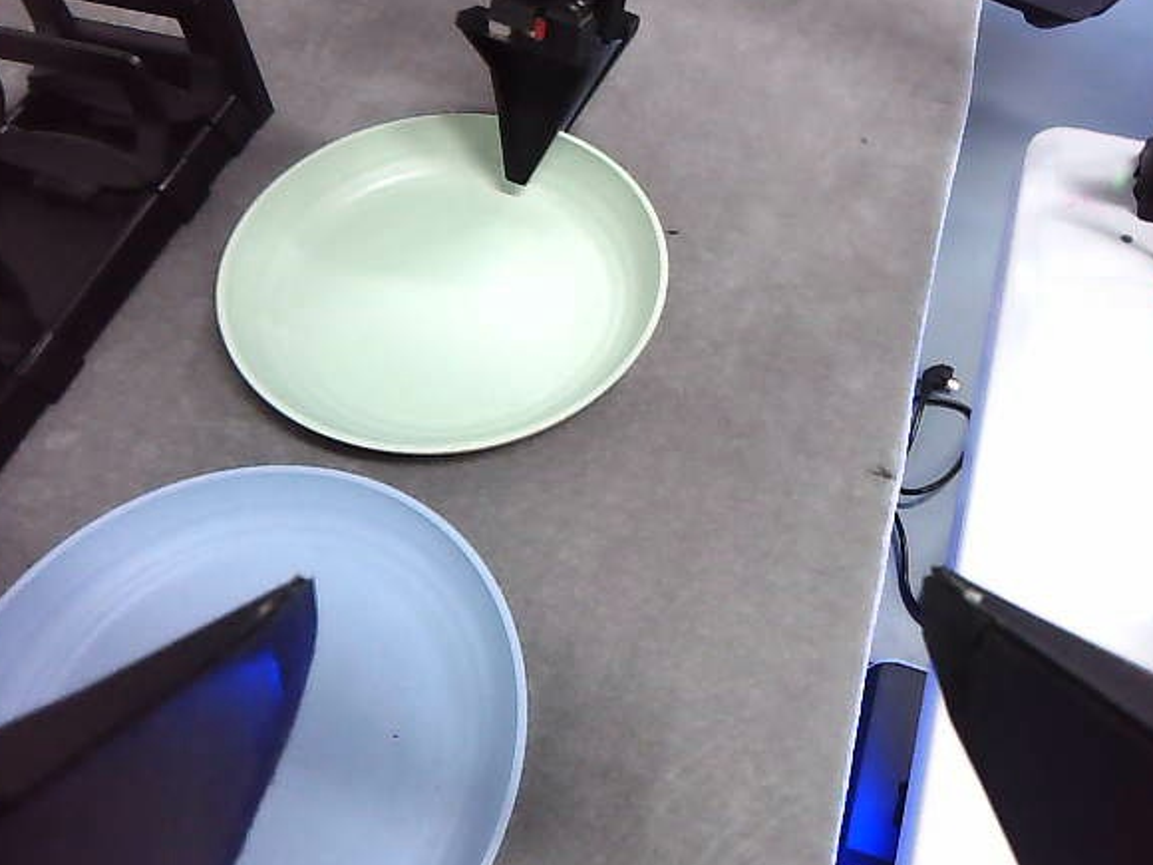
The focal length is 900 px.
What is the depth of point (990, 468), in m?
0.39
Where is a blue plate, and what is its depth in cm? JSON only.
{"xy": [400, 629], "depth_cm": 33.6}
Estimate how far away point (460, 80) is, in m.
0.51
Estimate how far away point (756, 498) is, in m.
0.37
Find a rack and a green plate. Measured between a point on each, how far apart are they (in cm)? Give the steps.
Rack: pixel (90, 122), depth ≈ 46.0 cm
Green plate: pixel (408, 303), depth ≈ 42.2 cm
Difference across the image ≈ 19.5 cm
Depth difference = 46.0 - 42.2 = 3.8 cm
Total distance = √(difference across the image² + depth difference²) = √(19.5² + 3.8²) = 19.9 cm
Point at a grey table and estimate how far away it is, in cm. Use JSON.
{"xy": [766, 339], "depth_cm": 41.7}
